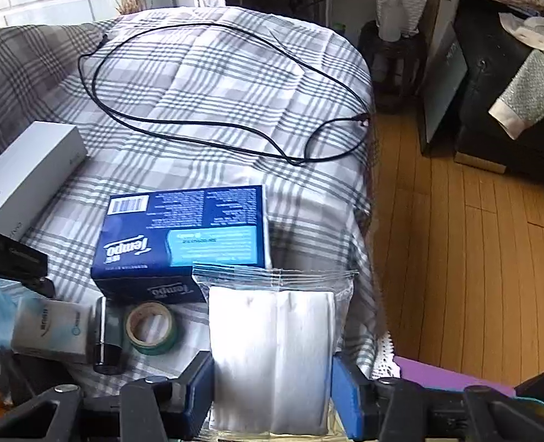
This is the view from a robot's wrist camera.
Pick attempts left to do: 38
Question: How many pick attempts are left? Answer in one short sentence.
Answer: There are 38 pick attempts left.

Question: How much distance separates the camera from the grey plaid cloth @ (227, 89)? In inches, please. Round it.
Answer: about 23 inches

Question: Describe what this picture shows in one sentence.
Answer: A black gripper is at a clear plastic packet with white contents, in front of plaid bedding that holds a Tempo box, a roll of tape, a black cable and other small items, with a wooden floor to the right.

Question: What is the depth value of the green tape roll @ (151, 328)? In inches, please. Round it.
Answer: about 14 inches

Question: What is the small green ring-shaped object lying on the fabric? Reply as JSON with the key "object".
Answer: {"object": "roll of tape"}

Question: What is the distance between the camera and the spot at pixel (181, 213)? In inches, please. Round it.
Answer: about 14 inches

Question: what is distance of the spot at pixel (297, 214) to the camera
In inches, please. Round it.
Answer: about 17 inches

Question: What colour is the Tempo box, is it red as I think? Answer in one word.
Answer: Blue

